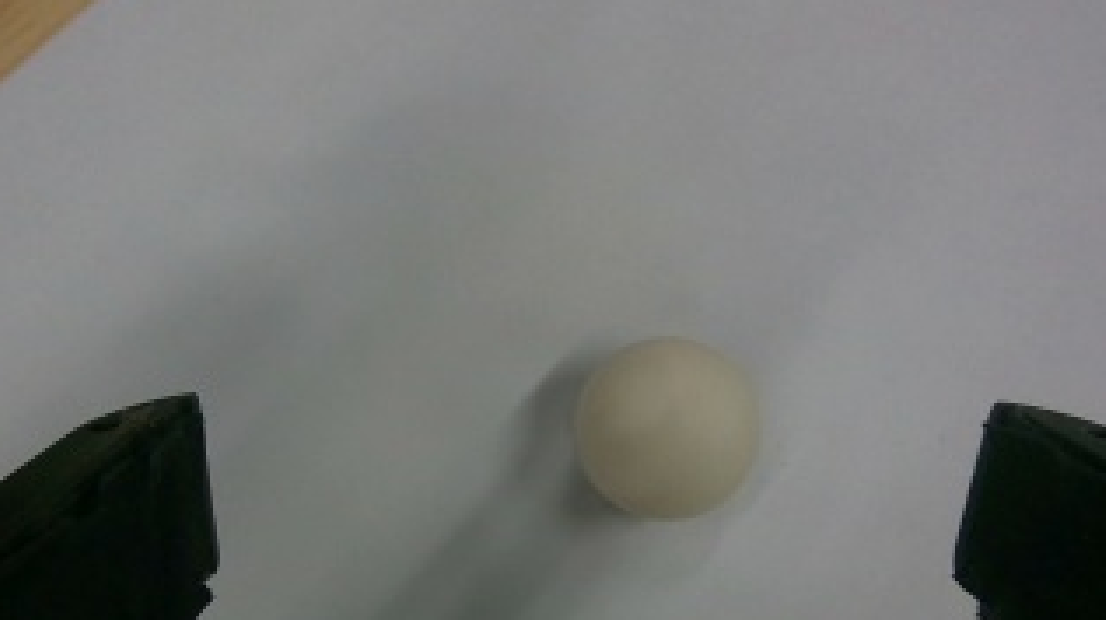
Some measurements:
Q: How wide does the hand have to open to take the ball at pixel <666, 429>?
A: Around 39 mm across.
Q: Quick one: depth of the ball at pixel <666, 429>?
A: I'd say 151 mm.
